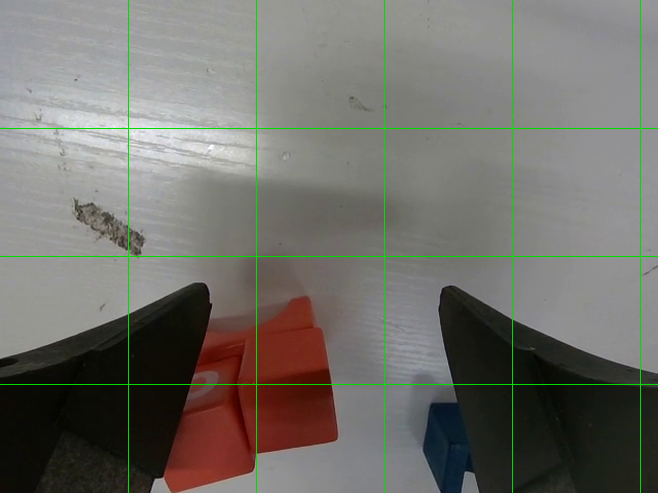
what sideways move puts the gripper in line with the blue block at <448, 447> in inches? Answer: Right 2.2 inches
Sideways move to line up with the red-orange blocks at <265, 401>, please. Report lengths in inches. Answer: Left 0.7 inches
